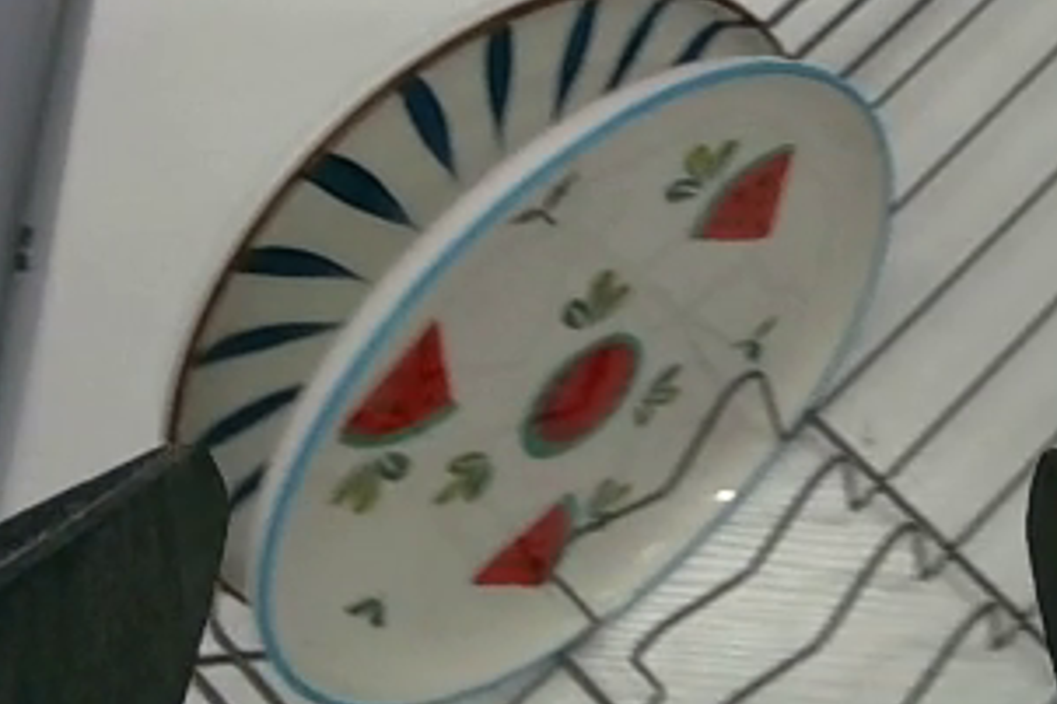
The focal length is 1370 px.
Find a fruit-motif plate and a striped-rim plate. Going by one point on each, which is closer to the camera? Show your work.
Fruit-motif plate: at (586, 373), depth: about 34.8 cm
Striped-rim plate: at (348, 173), depth: about 30.0 cm
Comparison: 30.0 < 34.8
Closer to the camera: striped-rim plate
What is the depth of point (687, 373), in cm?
38.7
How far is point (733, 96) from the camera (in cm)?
30.8
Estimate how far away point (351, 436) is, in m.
0.289
